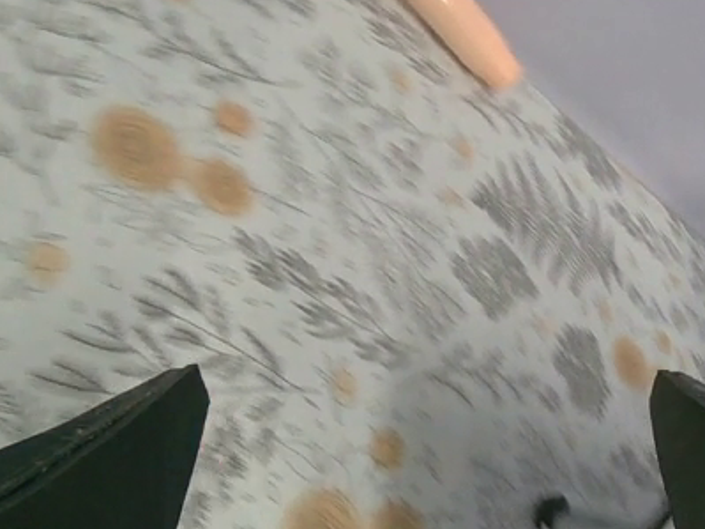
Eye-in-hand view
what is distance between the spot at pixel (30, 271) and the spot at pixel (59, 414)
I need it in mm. 54 millimetres
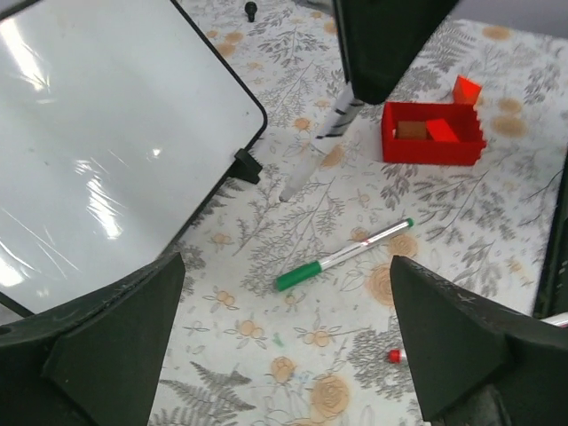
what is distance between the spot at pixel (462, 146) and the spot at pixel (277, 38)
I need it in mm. 342 millimetres
